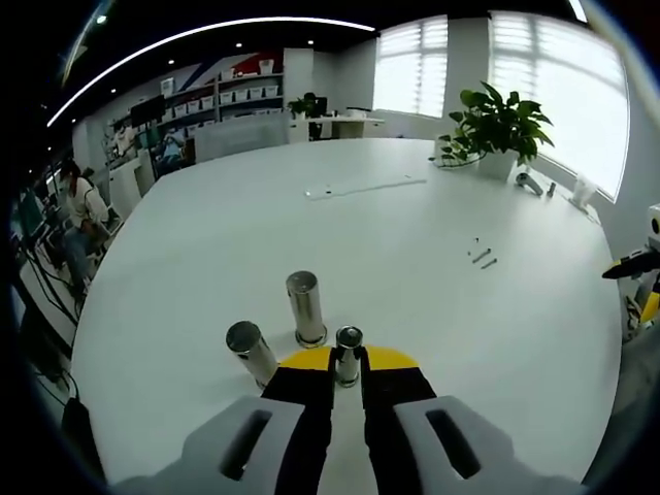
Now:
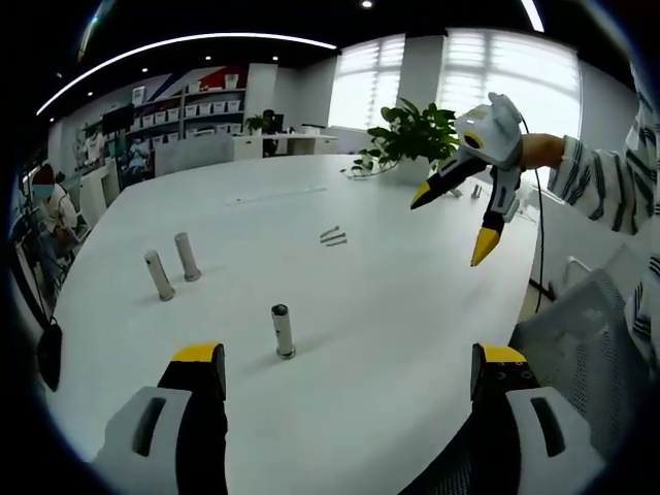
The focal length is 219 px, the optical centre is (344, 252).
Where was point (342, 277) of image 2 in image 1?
[515, 316]
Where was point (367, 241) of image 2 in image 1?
[511, 259]
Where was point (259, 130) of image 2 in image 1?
[302, 113]
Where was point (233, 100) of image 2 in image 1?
[270, 85]
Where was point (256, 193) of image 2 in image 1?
[344, 182]
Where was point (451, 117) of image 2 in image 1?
[536, 109]
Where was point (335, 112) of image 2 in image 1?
[379, 95]
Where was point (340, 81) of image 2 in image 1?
[382, 64]
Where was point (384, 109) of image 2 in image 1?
[463, 93]
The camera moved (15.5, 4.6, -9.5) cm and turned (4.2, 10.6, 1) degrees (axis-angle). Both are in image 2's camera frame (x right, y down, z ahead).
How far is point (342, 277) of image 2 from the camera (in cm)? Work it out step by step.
In image 1: (515, 316)
Lens distortion: too large to triangulate
Depth by eye ≈ 29.7 cm
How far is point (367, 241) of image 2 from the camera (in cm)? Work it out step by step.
In image 1: (511, 259)
Lens distortion: too large to triangulate
Depth by eye ≈ 38.8 cm
